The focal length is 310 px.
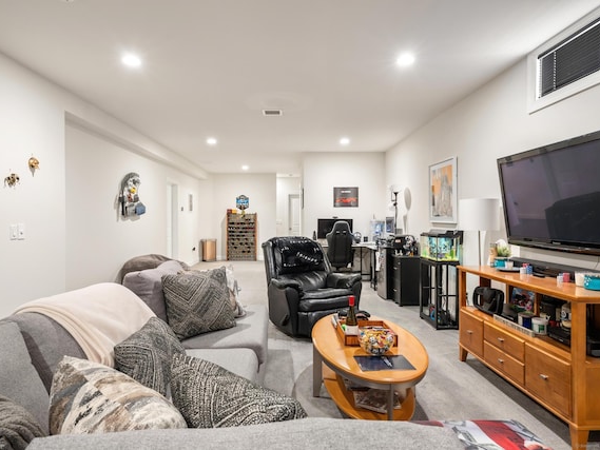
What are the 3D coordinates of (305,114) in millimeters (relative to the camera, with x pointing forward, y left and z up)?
(4081, -65, 1447)

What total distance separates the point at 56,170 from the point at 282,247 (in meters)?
2.47

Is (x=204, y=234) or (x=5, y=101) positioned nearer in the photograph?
(x=5, y=101)

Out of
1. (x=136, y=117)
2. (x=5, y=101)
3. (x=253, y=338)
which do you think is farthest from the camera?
(x=136, y=117)

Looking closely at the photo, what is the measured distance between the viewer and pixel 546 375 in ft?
6.08

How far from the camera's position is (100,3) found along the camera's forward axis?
1.97 metres

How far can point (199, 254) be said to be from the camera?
8.89 metres

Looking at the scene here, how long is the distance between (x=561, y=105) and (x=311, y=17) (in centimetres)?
193

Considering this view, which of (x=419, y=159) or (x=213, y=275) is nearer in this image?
(x=213, y=275)

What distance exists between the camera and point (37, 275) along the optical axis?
9.16 feet

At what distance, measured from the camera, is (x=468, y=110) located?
3517 mm

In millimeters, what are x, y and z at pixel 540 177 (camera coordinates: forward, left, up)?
(2350, -1777, 351)

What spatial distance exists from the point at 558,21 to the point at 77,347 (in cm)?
343

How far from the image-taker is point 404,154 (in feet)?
17.8

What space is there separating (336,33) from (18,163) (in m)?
2.86

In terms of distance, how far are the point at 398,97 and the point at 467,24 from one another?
1.33 m

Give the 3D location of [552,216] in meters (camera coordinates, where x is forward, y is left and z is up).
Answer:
(2.28, -1.80, 0.06)

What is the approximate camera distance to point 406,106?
12.7 ft

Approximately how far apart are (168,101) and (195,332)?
281cm

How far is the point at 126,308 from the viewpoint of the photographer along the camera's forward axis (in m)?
1.59

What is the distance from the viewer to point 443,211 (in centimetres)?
407

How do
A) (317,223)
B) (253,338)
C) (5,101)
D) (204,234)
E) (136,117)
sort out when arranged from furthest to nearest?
(204,234)
(317,223)
(136,117)
(5,101)
(253,338)

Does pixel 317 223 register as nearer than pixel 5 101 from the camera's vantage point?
No
